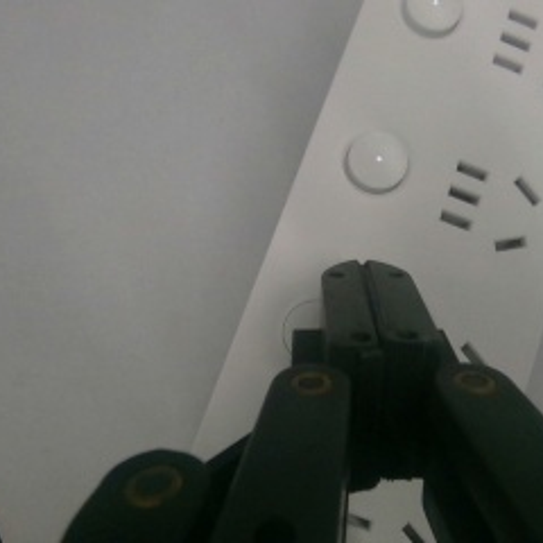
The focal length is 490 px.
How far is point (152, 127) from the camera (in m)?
0.143
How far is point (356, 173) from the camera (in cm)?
11.3
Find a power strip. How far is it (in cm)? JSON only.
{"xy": [442, 177], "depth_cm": 11.6}
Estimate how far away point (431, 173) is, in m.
0.116
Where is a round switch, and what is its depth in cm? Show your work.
Pixel: (376, 161)
Endpoints: (355, 183), (396, 141)
Size in pixels = √((396 - 355)² + (183 - 141)²) = 59 px
Real size ≈ 1.4 cm
Distance = focal length × real size / size in pixels = 490 × 1.4 / 59 = 11.6 cm
